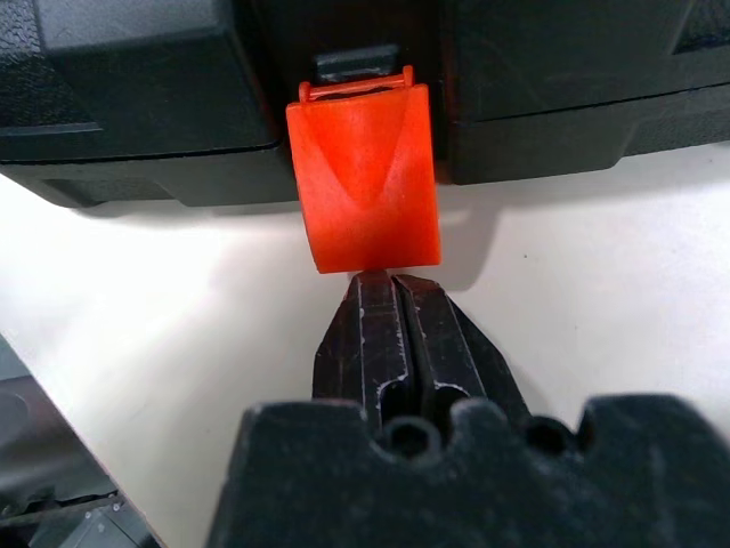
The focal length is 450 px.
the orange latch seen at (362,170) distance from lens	8.8 cm.
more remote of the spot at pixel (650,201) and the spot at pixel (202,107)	The spot at pixel (650,201).
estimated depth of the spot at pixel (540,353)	9.2 cm.
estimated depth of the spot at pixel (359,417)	6.0 cm.
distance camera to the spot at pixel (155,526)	9.6 cm.
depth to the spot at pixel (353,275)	10.5 cm.
